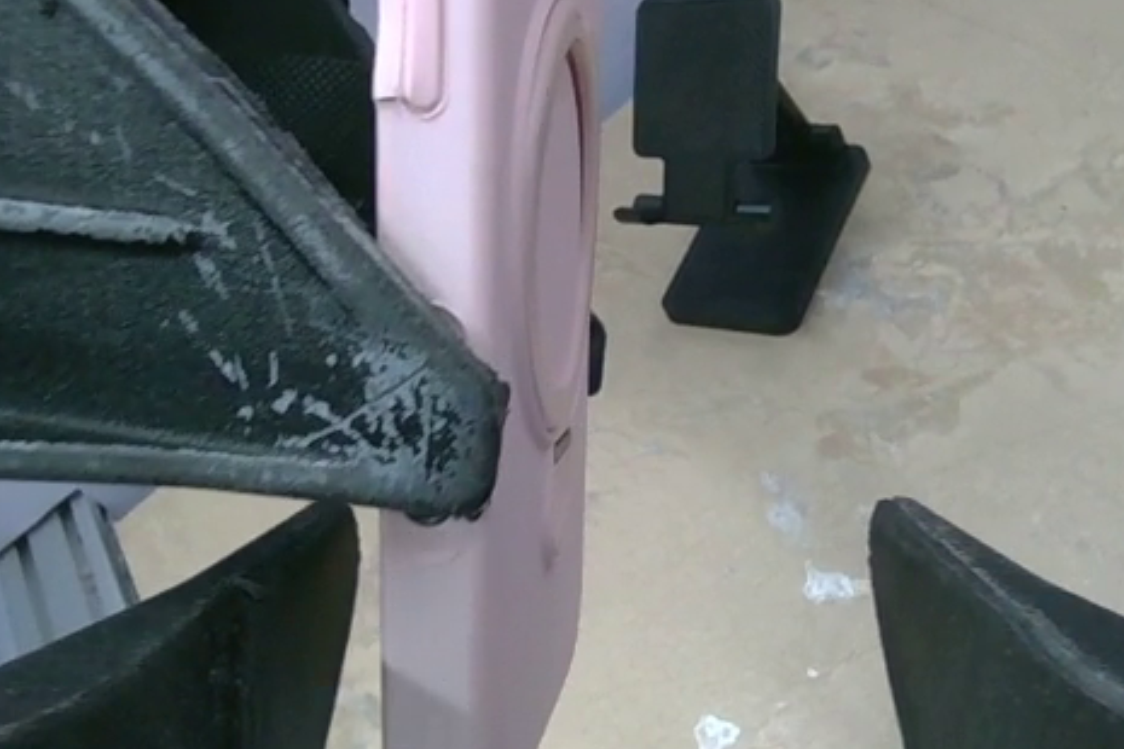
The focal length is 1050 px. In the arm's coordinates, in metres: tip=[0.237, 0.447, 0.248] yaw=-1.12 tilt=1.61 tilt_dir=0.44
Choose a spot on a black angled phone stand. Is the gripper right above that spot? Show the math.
Black angled phone stand: pixel (752, 155)
Where the gripper would land: (612, 520)
Error right in the picture: about 0.000 m
Error up in the picture: about 0.276 m
Picture right, in the arm's axes = (cos(yaw), sin(yaw)) = (cos(-1.12), sin(-1.12)) = (0.436, -0.900)
Picture up, in the arm's axes = (-sin(yaw), cos(yaw)) = (0.900, 0.436)
Move = error right * picture right + error up * picture up = 0.000 * (0.436, -0.900) + 0.276 * (0.900, 0.436) = (0.248, 0.120) m
Target = tip + move = (0.237, 0.447) + (0.248, 0.120) = (0.485, 0.567) m
Length of the move = sqrt(0.248^2 + 0.120^2) = 0.276 m
Lined up (within 0.02 m)? 0.276 >= 0.02, so no
